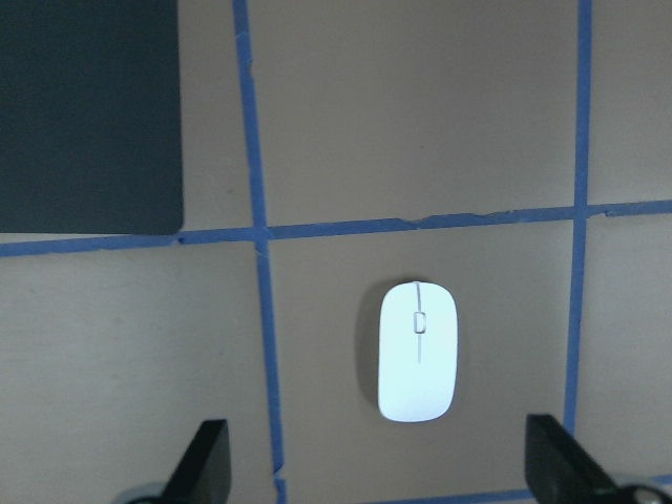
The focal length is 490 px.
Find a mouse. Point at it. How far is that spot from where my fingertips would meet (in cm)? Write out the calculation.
Where the fingertips would meet: at (374, 427), depth ≈ 16.0 cm
Mouse: at (418, 312), depth ≈ 35.7 cm
Forward = object depth − fingertip depth = 35.7 − 16.0 = 19.7 cm
Right of the fingertips ≈ 4.7 cm
Down from the fingertips ≈ -1.4 cm
Total distance = √(forward² + right² + down²) = √(19.7² + 4.7² + (-1.4)²) = 20.3 cm
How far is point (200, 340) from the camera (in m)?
0.375
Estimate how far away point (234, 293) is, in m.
0.369
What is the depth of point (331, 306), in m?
0.374
